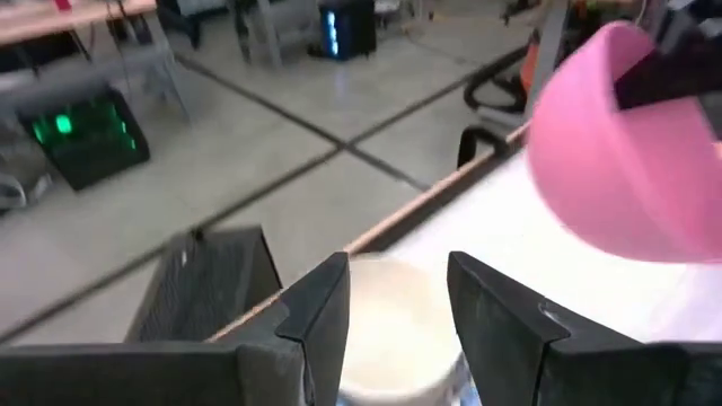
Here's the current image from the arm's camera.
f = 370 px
- Depth to the point at [209, 99], please. Answer in feet. Digits only.
= 9.2
- How far away does the point at [63, 223] sit from the point where this was shot, in feet? Digits only.
= 6.1
- The point at [490, 226] and the point at [441, 27]: which of them is farther from the lens?
= point at [441, 27]
- Please report the distance between the lens and the point at [527, 213]. Answer in feet. Digits only.
= 1.8
- Can you tell how far the point at [47, 50] is from the camera, in feet? Digits only.
= 7.0
- What depth would a depth sensor at the camera report for the point at [500, 79], in feet? Digits only.
= 7.5
- What is the direct line distance between the point at [209, 99] and the point at [500, 79], in feet? Digits only.
= 6.9
